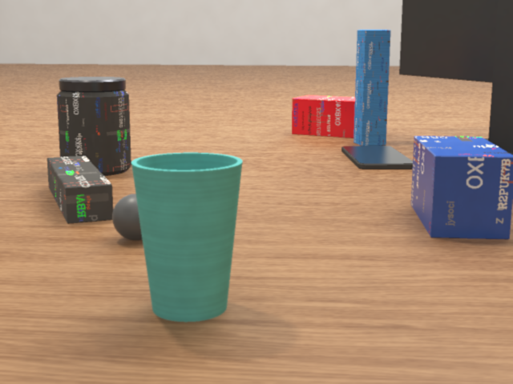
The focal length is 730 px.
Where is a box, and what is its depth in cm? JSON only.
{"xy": [79, 190], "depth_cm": 67.4}
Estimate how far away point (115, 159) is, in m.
0.905
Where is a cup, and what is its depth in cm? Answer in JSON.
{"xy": [187, 230], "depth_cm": 42.8}
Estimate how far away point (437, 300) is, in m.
0.484
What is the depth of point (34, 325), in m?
0.440
